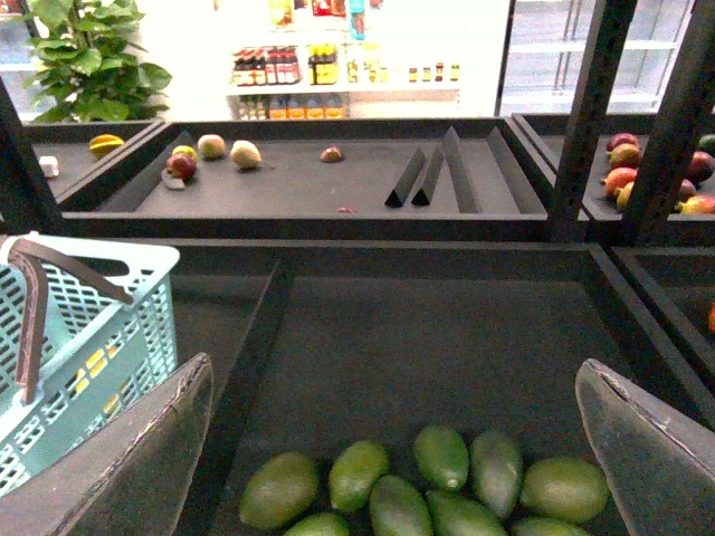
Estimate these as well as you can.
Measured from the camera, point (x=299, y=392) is 0.63 meters away.
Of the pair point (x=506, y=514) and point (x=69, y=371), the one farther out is point (x=506, y=514).
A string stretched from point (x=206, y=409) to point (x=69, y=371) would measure 0.36 meters.
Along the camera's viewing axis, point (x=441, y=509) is 0.44 meters out.
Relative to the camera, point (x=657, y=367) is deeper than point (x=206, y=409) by 0.50 meters.
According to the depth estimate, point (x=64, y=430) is 0.39 meters from the camera.
